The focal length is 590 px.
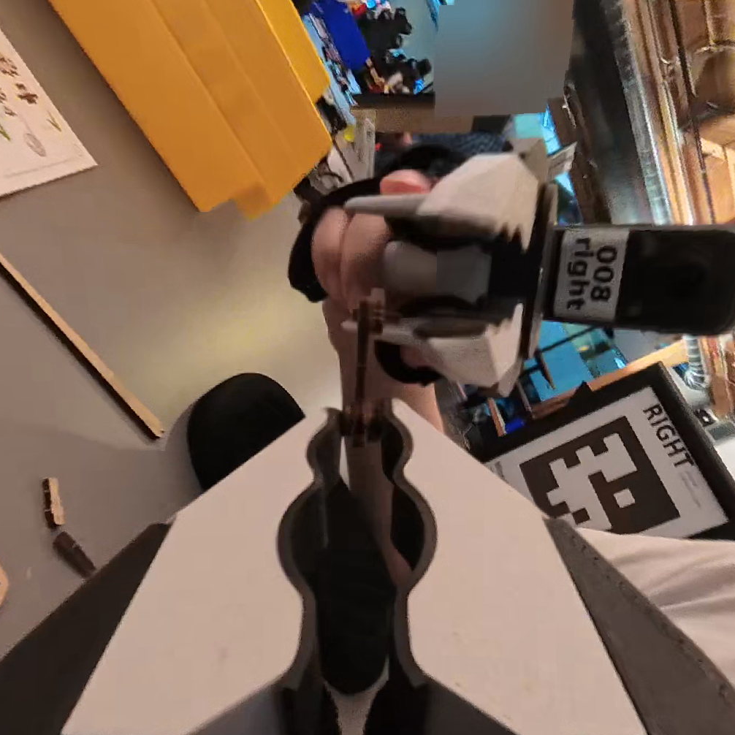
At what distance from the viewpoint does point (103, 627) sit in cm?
7.3

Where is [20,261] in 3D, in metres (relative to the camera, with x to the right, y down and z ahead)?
(-0.129, -0.037, 0.230)

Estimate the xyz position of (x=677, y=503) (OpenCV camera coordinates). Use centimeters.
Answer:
(37.4, 16.9, 68.8)

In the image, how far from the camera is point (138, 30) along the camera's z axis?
14.30 inches

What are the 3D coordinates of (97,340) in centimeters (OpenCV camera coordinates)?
(-11.1, -0.9, 24.8)

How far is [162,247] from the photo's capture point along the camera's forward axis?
34.5cm

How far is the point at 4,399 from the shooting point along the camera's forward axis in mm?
189

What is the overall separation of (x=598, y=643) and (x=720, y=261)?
0.225m

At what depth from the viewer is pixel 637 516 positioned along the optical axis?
27.67 inches

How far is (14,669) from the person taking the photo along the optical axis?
0.220 ft

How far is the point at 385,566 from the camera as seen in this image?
0.380m

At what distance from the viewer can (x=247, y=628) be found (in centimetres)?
7.2

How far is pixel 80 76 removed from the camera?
1.150 ft
